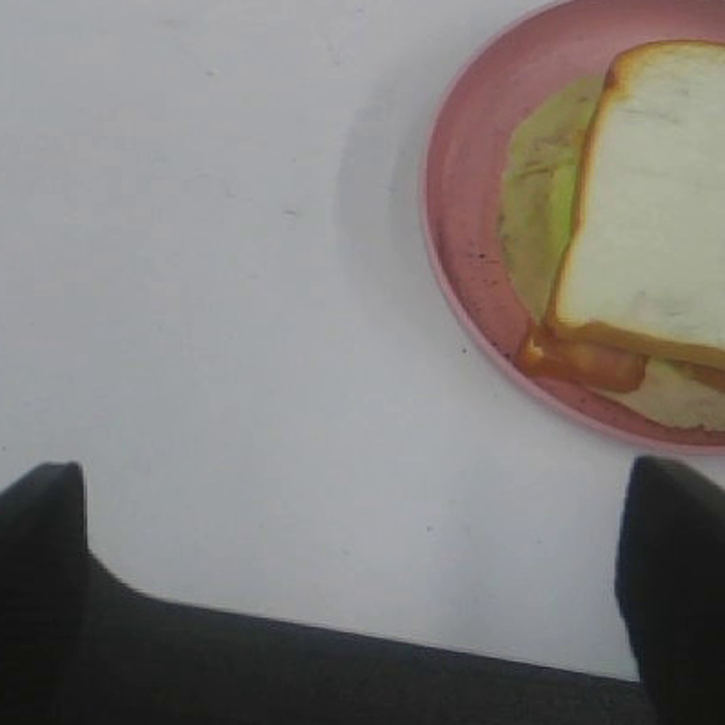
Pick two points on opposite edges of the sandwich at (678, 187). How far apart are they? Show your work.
Actual size ≈ 15.4 cm
Opposite edges: (673, 42), (687, 425)
Size in the image = sqrt((687 - 673)^2 + (425 - 42)^2) = 383 px
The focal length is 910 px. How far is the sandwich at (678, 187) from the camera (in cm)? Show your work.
Distance from the camera = focal length * actual size / size in the image = 910 * 15.4 / 383 = 36.6 cm
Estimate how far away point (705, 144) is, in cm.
35.4
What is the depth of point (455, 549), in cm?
35.2
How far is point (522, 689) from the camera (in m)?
0.34
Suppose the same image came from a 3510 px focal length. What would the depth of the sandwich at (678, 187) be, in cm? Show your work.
Distance from the camera = focal length * actual size / size in the image = 3510 * 15.4 / 383 = 141.1 cm
